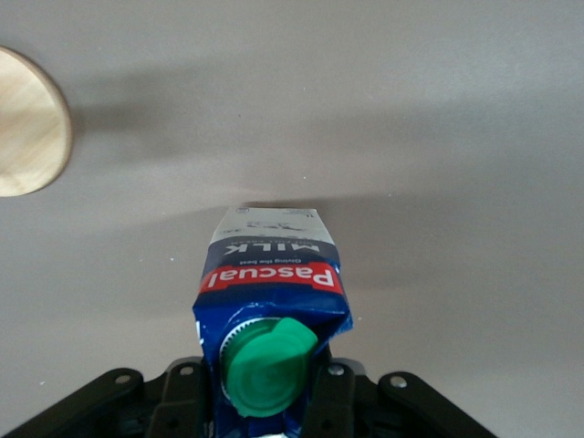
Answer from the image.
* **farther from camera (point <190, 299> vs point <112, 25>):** point <190, 299>
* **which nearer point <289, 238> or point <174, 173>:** point <289, 238>
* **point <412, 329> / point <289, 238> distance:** 0.24 m
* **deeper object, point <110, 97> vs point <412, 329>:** point <412, 329>
